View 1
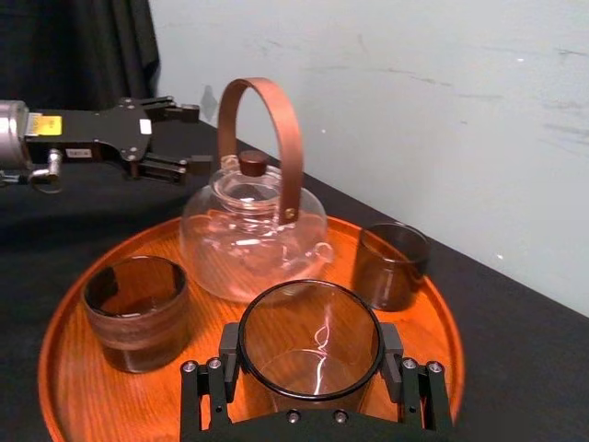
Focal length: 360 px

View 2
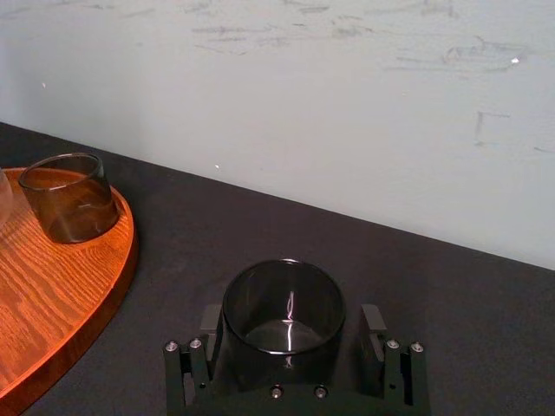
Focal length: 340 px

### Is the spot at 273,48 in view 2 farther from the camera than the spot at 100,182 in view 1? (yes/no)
no

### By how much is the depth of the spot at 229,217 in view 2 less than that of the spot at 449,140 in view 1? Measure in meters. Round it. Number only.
0.06

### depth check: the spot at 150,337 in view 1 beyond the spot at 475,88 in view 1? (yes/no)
no

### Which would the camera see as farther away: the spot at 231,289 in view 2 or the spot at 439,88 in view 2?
spot at 439,88 in view 2

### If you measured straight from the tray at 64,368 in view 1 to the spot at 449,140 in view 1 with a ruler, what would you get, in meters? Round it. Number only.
0.44

